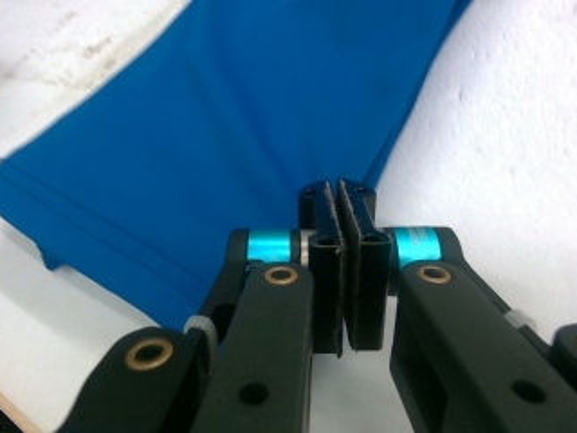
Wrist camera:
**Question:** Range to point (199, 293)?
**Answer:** The depth is 4.9 in.

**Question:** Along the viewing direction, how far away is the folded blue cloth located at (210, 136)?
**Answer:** Looks like 6.9 in.

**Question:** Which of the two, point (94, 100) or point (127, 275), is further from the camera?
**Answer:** Point (94, 100), it's more distant.

